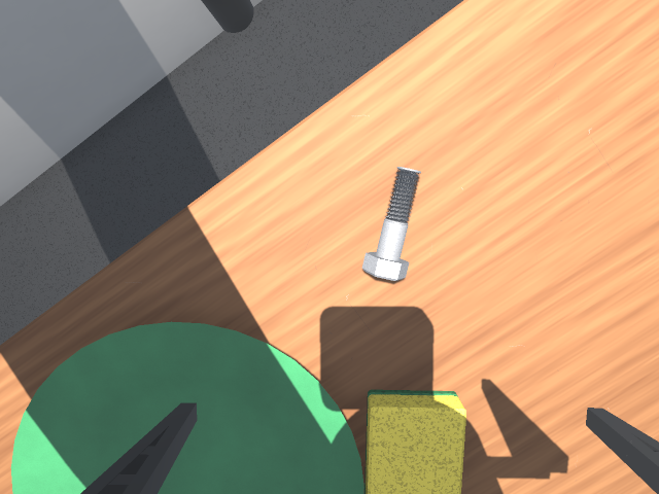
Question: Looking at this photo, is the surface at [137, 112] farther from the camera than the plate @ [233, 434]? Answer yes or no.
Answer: yes

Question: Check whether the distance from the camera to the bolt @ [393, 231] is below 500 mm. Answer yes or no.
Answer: yes

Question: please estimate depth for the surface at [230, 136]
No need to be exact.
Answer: 1003 mm

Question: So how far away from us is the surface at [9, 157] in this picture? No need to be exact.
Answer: 864 mm

